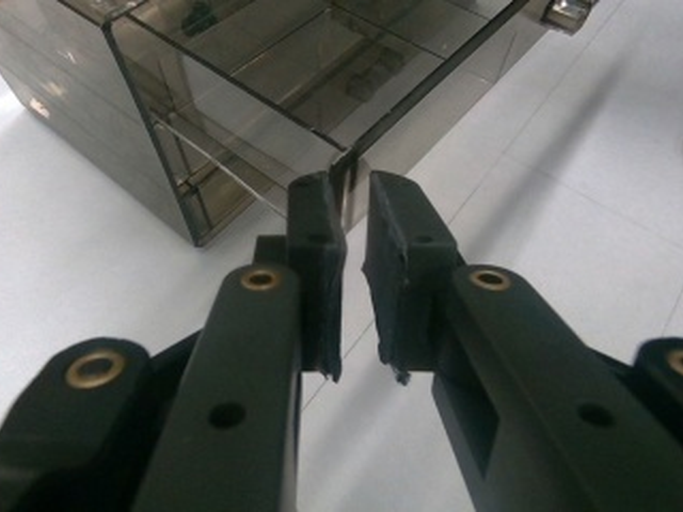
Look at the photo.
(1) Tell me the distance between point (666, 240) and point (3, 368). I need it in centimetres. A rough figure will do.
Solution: 28
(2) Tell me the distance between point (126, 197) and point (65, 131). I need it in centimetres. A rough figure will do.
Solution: 4
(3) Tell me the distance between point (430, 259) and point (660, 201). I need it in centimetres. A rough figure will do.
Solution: 19
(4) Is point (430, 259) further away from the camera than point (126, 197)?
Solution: No.
